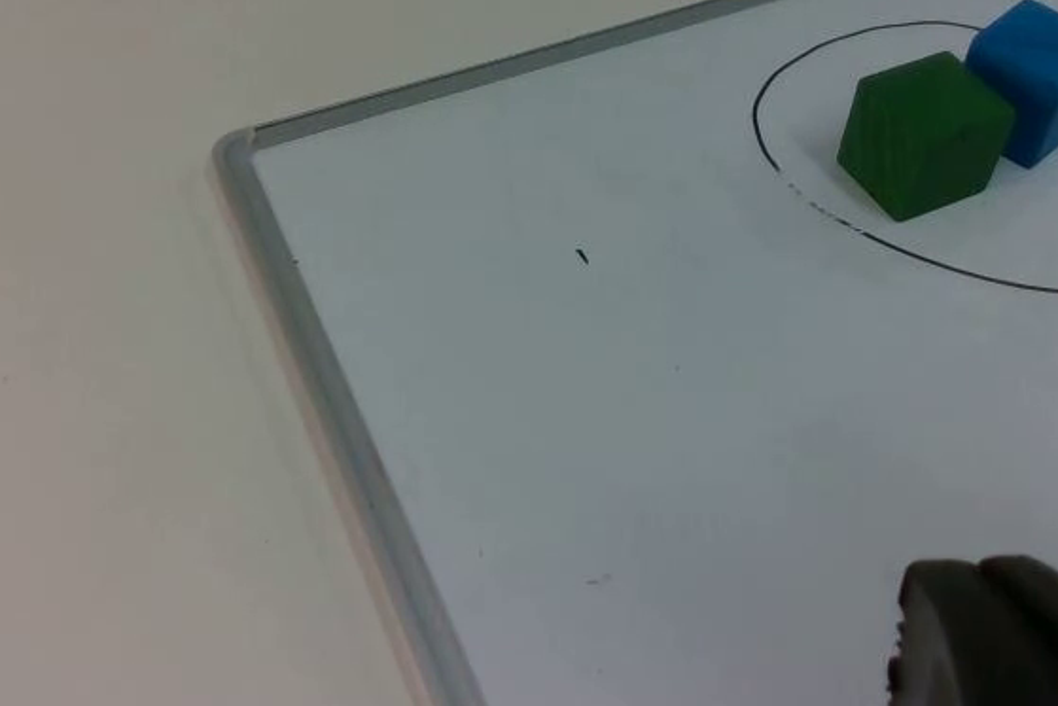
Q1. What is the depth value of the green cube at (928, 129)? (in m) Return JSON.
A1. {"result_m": 0.501}

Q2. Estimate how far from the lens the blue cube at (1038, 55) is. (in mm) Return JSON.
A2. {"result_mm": 531}

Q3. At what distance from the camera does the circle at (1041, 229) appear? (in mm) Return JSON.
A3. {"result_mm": 533}

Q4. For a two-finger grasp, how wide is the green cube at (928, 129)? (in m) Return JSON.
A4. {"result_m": 0.076}

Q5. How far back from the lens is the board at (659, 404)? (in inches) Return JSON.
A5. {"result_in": 18.5}

